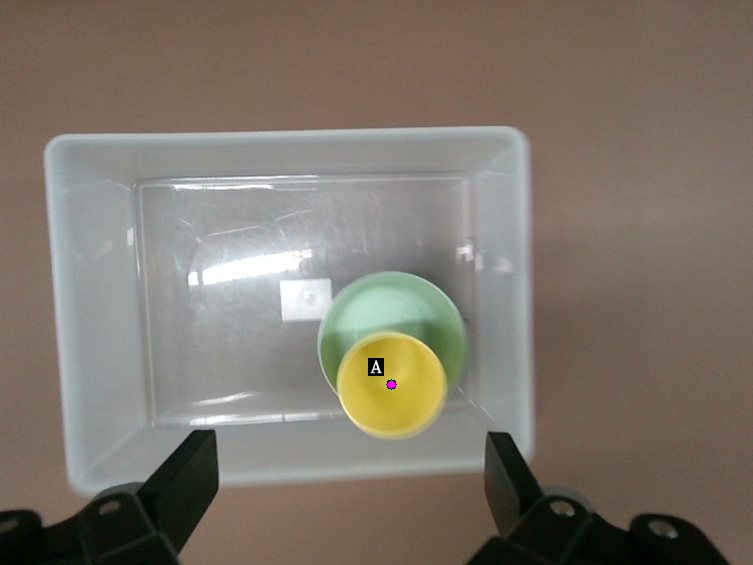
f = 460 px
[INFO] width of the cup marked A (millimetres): 81
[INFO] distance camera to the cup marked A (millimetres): 365
